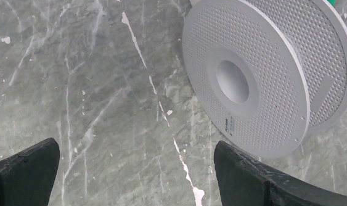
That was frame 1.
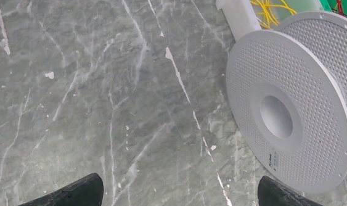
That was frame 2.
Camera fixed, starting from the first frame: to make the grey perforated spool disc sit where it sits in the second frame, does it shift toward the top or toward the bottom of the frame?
toward the bottom

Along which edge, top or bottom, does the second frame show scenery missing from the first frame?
top

